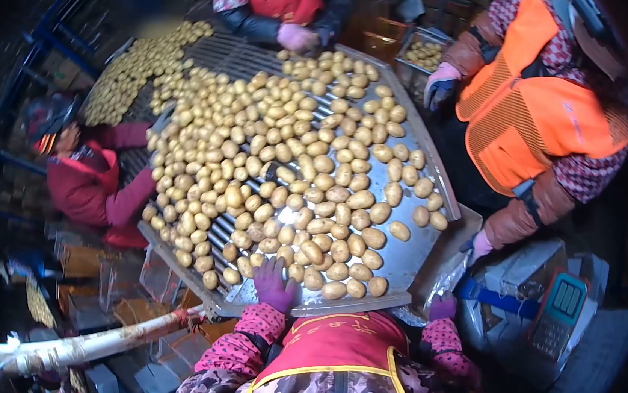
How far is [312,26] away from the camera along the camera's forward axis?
706 mm

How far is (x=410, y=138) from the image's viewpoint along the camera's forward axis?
660 millimetres

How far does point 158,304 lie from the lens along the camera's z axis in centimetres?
77.5

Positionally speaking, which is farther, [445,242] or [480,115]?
[445,242]

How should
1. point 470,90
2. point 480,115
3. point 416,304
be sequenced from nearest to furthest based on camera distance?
1. point 480,115
2. point 470,90
3. point 416,304

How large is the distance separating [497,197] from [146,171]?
1.169 m

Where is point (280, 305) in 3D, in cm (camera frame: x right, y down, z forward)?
(-8.3, 26.9, 52.3)

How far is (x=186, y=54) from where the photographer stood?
86.7 cm

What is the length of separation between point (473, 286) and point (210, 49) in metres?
1.706

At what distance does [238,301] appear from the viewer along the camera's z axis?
630mm

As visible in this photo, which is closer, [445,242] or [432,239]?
[432,239]

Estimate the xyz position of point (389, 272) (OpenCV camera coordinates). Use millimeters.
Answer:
(213, 212, 600)

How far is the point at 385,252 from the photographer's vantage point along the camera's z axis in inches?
24.32

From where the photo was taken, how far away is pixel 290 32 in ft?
2.025

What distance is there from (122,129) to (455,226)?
1.365m

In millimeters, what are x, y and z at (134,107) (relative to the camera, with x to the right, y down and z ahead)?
(-899, -462, 840)

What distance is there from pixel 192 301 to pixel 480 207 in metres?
1.216

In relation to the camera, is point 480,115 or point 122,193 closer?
point 480,115

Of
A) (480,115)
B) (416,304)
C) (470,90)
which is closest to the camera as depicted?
(480,115)

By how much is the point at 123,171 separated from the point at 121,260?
1323 millimetres

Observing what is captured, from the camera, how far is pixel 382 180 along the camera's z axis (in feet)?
2.167

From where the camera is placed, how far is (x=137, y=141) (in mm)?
733

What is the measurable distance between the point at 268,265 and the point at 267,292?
0.237 ft
